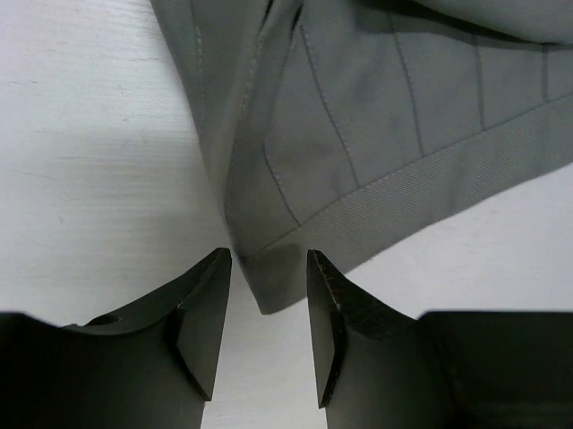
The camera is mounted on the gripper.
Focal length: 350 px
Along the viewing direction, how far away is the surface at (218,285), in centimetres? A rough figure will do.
From the lens, the surface at (218,285) is about 12 cm away.

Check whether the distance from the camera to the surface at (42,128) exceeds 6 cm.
yes

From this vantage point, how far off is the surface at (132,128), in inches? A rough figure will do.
The surface at (132,128) is at a depth of 6 in.

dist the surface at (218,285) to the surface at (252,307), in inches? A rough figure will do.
The 3D distance between the surface at (218,285) and the surface at (252,307) comes to 4 in.

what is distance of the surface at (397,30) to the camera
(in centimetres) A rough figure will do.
Along the camera's viewing axis, the surface at (397,30) is 17 cm out.

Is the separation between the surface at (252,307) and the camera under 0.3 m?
yes

